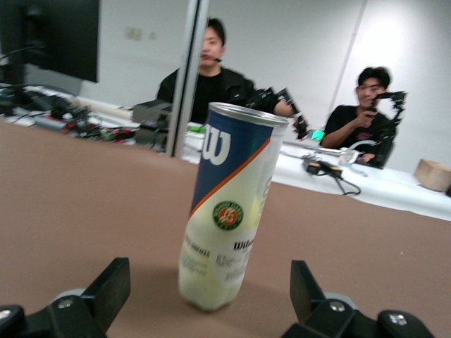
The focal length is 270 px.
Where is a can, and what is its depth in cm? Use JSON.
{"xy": [243, 140], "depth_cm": 22.4}
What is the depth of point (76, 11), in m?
0.865
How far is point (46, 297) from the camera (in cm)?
25.9
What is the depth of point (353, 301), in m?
0.353
